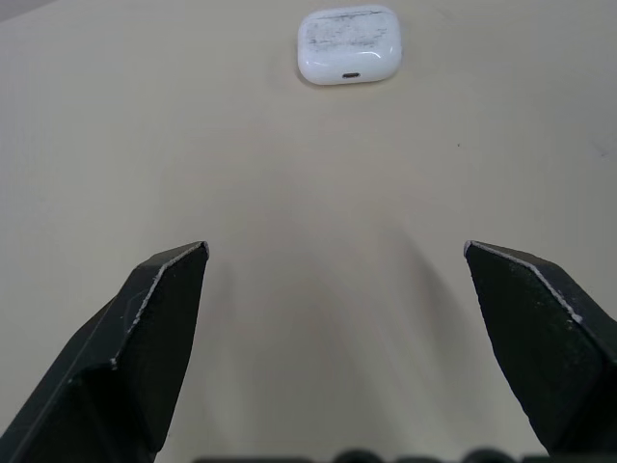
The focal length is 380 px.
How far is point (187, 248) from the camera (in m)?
0.090
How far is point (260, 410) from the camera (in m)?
0.104
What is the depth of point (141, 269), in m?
0.074
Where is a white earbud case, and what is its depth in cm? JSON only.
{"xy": [348, 45], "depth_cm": 17.6}
